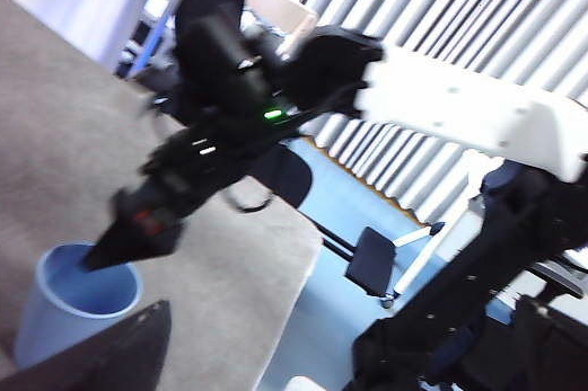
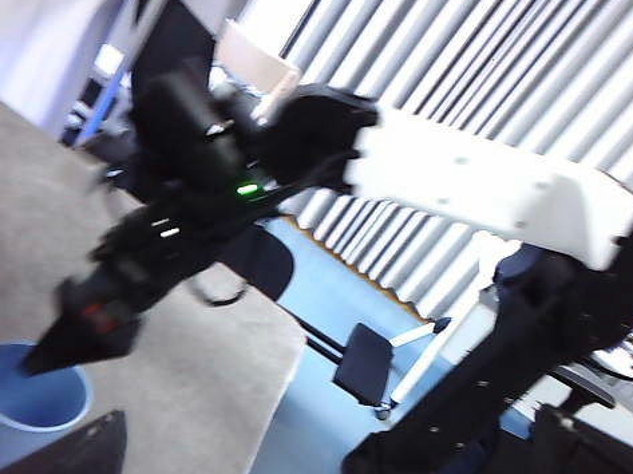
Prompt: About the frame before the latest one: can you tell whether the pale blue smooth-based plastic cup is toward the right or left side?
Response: left

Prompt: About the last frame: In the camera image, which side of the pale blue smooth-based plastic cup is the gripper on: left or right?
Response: right

